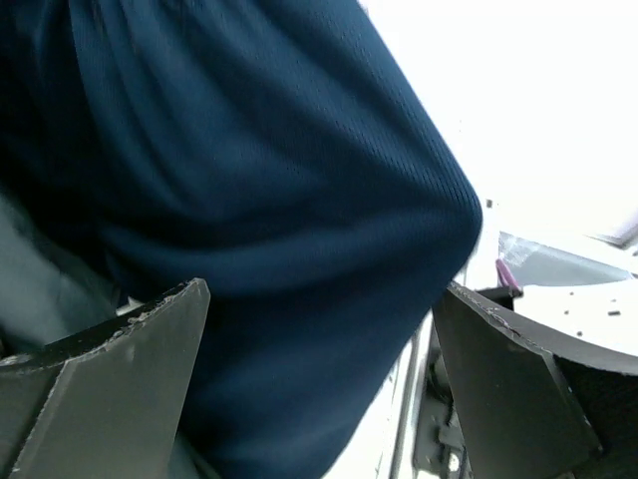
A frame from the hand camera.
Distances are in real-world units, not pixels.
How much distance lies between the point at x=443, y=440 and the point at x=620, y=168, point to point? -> 0.429 metres
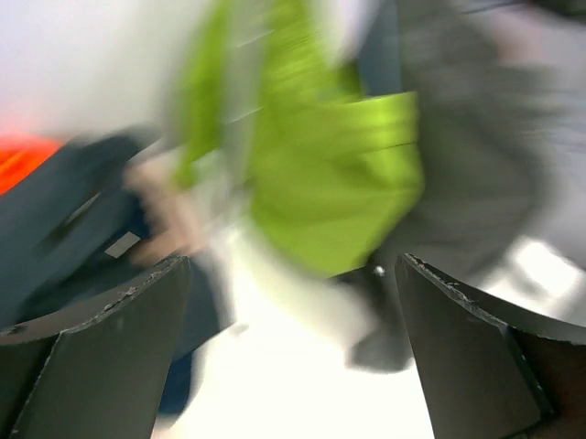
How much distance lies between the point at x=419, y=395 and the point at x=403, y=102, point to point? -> 0.398 metres
